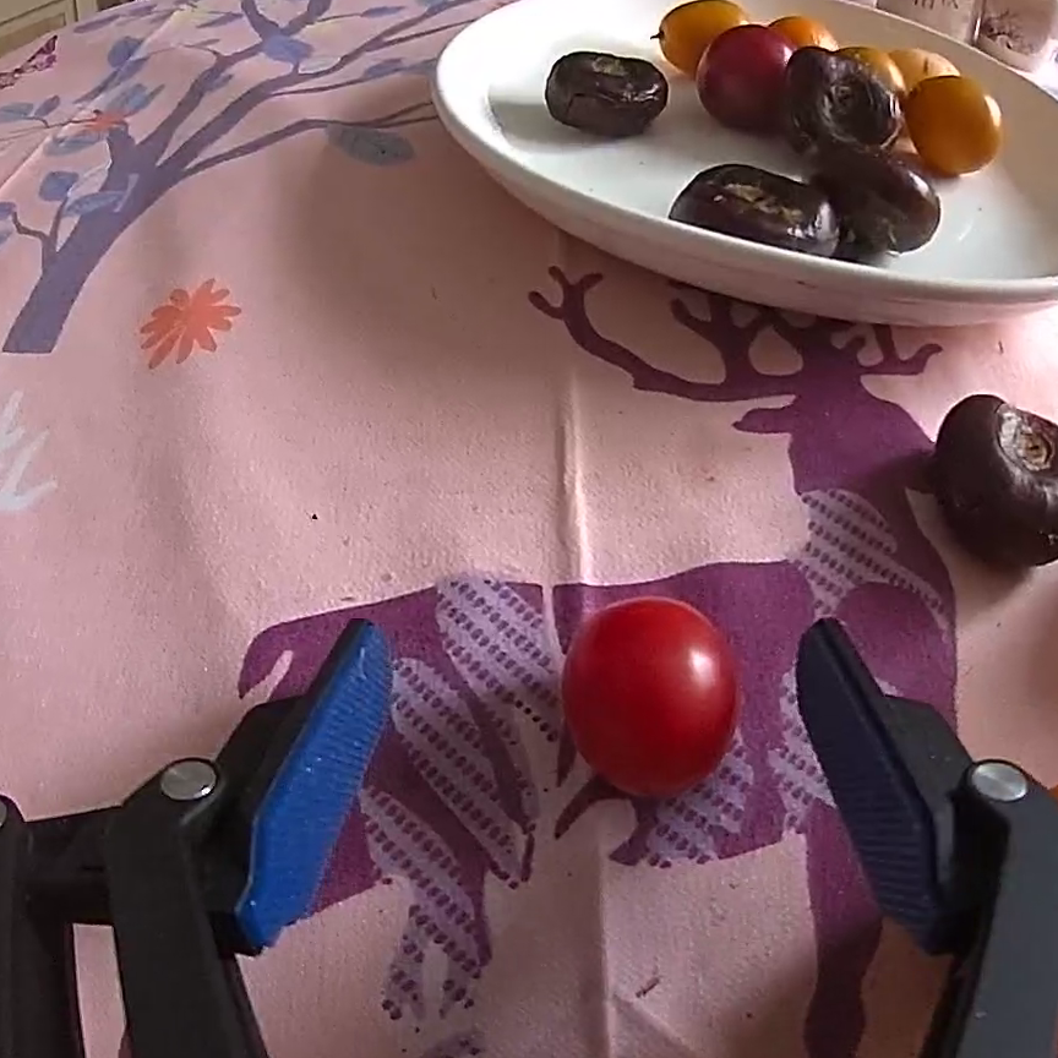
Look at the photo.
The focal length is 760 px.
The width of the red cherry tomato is 2.7 centimetres.
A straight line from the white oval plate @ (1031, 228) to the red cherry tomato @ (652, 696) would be 22.5 centimetres long.
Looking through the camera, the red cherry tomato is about 10.3 centimetres away.
